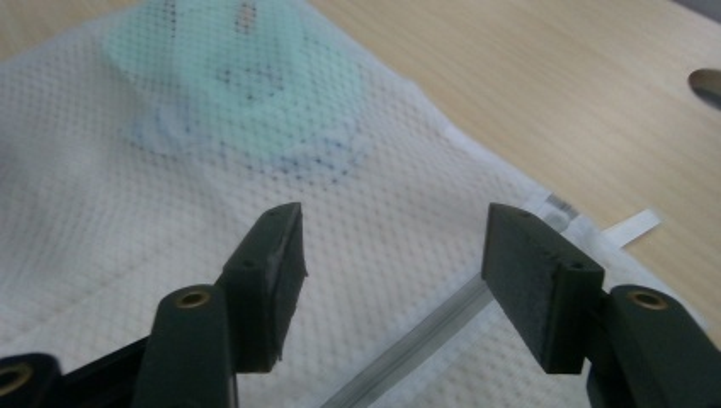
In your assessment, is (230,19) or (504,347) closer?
(504,347)

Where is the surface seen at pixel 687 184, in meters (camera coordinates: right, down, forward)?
(0.198, -0.012, 0.221)

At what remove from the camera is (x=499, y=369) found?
161 millimetres

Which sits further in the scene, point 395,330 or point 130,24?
point 130,24

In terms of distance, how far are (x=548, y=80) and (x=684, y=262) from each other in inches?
5.61

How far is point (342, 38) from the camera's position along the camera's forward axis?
274 millimetres

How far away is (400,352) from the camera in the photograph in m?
0.164

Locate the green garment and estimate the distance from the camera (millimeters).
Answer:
(238, 85), 233 millimeters

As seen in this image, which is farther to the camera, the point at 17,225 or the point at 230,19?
the point at 230,19

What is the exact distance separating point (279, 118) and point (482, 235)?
0.134 m

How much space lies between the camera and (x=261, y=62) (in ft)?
0.804

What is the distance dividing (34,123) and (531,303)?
294mm

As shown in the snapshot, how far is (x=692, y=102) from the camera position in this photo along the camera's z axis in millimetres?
256

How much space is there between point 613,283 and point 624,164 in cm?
8.8

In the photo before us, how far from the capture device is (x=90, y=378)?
0.059 meters

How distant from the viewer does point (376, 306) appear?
17.4cm

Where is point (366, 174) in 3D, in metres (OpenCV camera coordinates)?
(0.004, -0.017, 0.210)

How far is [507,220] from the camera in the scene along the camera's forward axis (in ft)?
0.298
